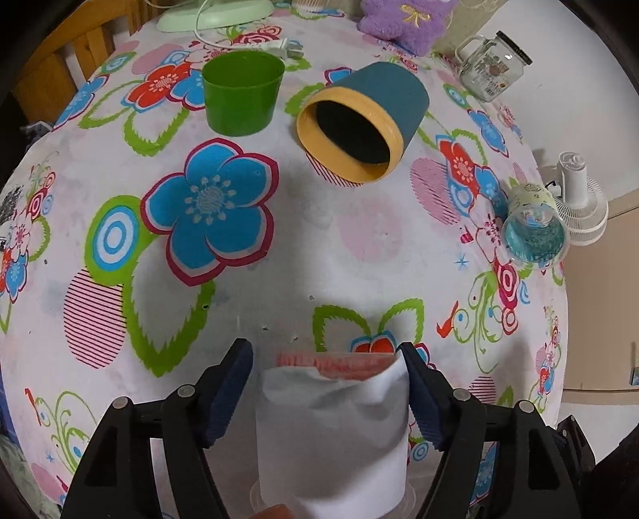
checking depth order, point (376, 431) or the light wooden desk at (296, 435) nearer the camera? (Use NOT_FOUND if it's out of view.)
NOT_FOUND
Could you work out the distance between point (315, 471) and point (432, 238)? Report lengths in inches.
6.5 inches
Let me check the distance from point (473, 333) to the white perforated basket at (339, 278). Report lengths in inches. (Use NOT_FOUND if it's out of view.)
NOT_FOUND
Which of point (382, 127) and point (366, 256) is at the greater distance from the camera?
point (366, 256)
At which pixel can you see a desk, and how far away, in inches? (Use NOT_FOUND if it's out of view.)
(360, 240), 6.0 inches
